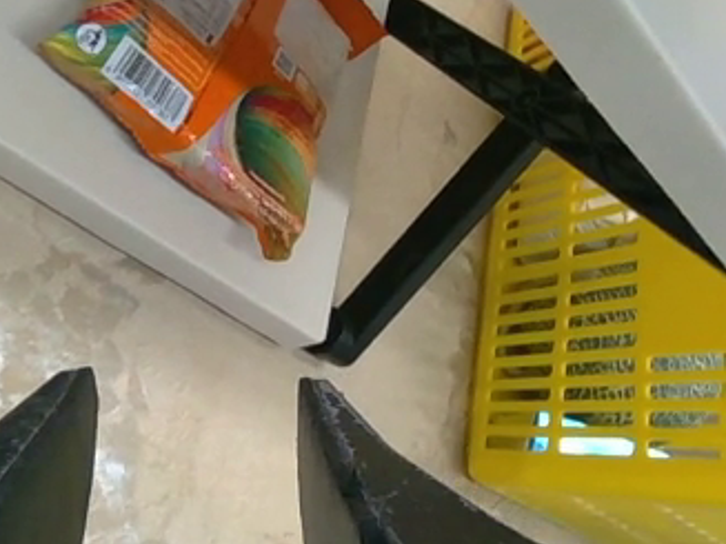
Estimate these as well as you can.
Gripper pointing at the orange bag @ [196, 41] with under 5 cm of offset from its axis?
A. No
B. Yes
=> A
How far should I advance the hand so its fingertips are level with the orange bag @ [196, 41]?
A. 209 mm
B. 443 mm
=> A
